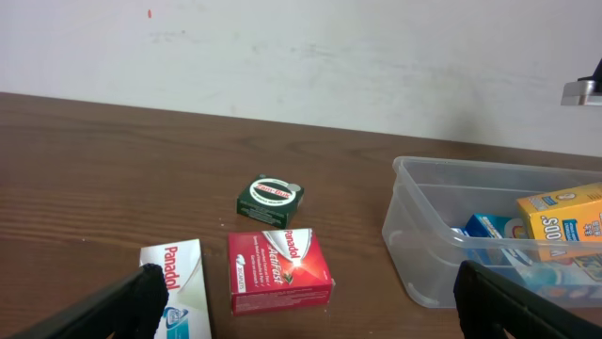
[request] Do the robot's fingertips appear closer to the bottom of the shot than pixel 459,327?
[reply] No.
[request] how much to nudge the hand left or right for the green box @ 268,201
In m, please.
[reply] Probably 0.041 m to the left.
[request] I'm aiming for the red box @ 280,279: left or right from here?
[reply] Should be left.
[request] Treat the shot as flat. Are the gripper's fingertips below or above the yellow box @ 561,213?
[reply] In the shot, the gripper's fingertips are below the yellow box @ 561,213.
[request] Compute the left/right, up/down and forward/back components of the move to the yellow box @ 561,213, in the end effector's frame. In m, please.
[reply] Go 0.258 m to the right, 0.099 m down and 0.183 m forward.
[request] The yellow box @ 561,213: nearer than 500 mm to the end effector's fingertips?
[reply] Yes.
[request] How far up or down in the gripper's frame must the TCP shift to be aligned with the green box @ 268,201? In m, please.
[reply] In the end effector's frame, the vertical correction needed to align with the green box @ 268,201 is 0.117 m down.
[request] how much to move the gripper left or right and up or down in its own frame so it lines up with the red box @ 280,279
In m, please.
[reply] The alignment correction needed for the red box @ 280,279 in gripper coordinates is 0.019 m to the left and 0.126 m down.
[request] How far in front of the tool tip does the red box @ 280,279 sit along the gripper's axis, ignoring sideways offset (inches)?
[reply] 4.8 in.
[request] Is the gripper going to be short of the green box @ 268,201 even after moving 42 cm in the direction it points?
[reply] No.
